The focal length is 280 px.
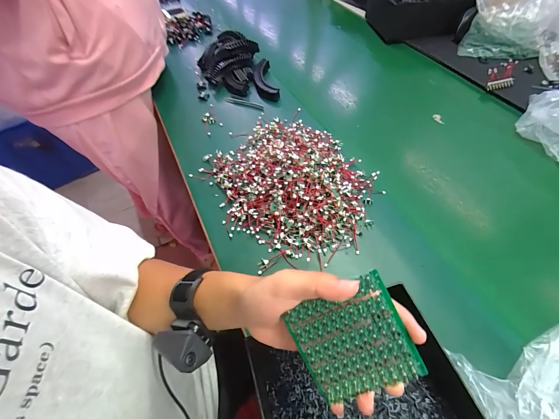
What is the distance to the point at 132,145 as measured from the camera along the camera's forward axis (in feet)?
2.21

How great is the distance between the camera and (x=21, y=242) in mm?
208

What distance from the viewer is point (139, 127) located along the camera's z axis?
661 millimetres

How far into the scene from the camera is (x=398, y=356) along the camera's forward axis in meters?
0.21

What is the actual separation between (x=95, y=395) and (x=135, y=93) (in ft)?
1.92

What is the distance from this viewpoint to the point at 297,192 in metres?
0.43

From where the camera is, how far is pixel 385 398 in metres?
0.28

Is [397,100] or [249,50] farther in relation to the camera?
[397,100]

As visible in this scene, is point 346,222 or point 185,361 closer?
point 185,361

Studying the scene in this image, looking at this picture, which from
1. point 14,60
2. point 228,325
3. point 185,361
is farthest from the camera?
point 14,60

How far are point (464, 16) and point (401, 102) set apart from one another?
0.27 m

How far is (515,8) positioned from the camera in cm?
69.7

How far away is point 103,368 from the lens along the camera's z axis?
26.0 cm

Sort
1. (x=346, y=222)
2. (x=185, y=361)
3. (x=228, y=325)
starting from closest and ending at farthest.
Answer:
1. (x=185, y=361)
2. (x=228, y=325)
3. (x=346, y=222)

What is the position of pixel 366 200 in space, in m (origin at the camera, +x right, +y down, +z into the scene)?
(0.145, -0.015, 0.462)

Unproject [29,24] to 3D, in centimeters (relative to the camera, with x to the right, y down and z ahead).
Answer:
(-42.6, -31.5, 47.5)

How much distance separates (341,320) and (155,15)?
2.492 feet

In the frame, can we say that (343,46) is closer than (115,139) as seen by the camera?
No

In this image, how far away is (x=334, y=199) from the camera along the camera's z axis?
1.400 feet

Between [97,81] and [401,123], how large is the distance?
0.94 metres

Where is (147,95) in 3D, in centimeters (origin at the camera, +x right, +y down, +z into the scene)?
(-31.1, -26.8, 65.4)

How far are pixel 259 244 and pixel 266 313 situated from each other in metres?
0.22

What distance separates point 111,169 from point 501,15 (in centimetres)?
106.6
